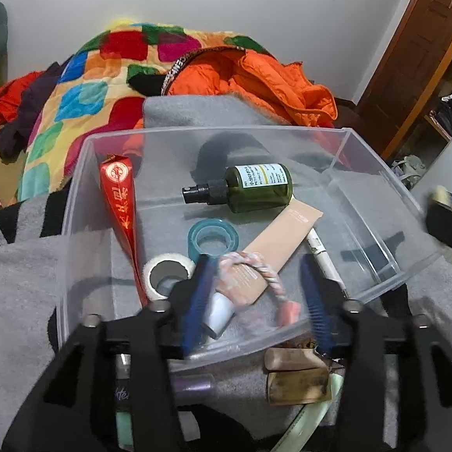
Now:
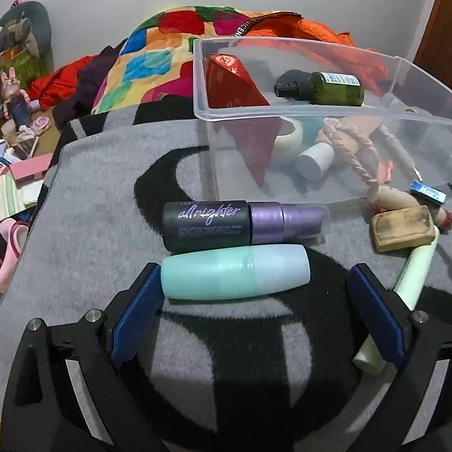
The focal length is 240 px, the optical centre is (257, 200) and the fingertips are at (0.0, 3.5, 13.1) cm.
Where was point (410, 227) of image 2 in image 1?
[304, 392]
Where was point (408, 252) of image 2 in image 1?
[301, 407]
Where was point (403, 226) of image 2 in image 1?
[297, 391]
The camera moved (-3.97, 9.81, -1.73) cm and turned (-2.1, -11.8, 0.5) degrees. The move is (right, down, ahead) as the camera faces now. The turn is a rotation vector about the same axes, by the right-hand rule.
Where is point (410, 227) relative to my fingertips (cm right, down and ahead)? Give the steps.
In image 1: (304, 392)
Lens distortion: too large to triangulate
Depth by eye ~ 12.4 cm
Right of the camera ~ 9.3 cm
Down from the camera ~ 1.6 cm
Offset = (right, down, depth) - fingertips = (9.3, 1.6, 12.4) - (0.0, 3.5, 13.1) = (9.3, -1.9, -0.7) cm
Between the fingers? no
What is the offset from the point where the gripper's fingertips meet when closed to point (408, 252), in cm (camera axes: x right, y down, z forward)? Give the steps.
In image 1: (301, 407)
Lens distortion: too large to triangulate
Depth by eye ~ 13.3 cm
Right of the camera ~ 9.9 cm
Down from the camera ~ 3.4 cm
Offset = (right, down, depth) - fingertips = (9.9, 3.4, 13.3) - (0.0, 3.5, 13.1) = (9.9, -0.1, 0.2) cm
Between the fingers? no
